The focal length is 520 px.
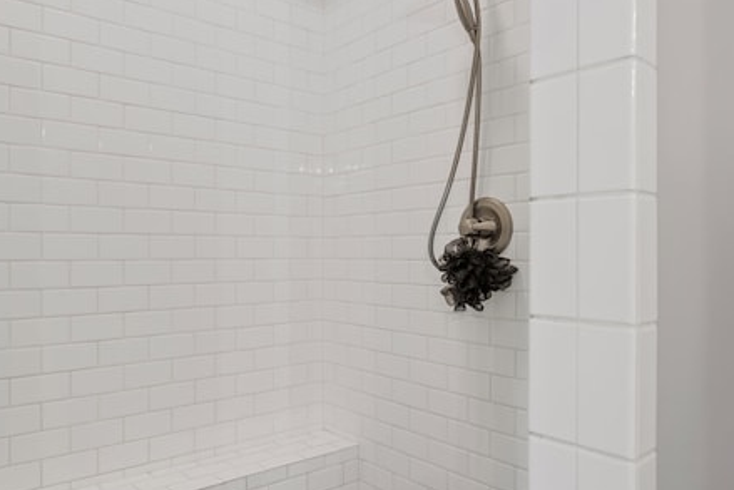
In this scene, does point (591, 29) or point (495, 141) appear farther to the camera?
point (495, 141)

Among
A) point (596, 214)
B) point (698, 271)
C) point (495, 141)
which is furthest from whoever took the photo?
point (495, 141)

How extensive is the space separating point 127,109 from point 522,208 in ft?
4.02

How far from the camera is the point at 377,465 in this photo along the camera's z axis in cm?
181

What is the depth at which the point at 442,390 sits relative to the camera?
1.63 metres

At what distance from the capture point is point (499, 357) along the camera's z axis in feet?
4.88

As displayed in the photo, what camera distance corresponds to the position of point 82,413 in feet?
4.80

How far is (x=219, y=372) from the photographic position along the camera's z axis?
1763 mm

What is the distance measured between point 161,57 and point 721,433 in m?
1.72

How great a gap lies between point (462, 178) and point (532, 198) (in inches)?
39.3

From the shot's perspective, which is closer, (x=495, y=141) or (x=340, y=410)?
(x=495, y=141)

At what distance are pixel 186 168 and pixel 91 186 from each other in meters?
0.31

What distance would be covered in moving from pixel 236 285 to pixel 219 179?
1.24 ft

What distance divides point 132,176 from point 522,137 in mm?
1170

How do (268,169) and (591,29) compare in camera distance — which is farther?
(268,169)

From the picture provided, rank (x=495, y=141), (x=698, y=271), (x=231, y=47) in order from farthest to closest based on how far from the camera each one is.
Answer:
1. (x=231, y=47)
2. (x=495, y=141)
3. (x=698, y=271)

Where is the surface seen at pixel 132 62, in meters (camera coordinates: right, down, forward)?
(-0.74, -0.58, 1.61)

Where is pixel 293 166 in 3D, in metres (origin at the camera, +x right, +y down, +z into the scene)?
(-0.29, -0.30, 2.00)

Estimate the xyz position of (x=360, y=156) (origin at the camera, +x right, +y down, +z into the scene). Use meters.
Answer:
(-0.03, -0.32, 1.92)

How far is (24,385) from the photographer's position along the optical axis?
1.37 m

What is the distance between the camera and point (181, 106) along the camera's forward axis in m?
1.71

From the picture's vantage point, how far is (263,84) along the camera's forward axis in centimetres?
192

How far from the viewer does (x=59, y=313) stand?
1.44m
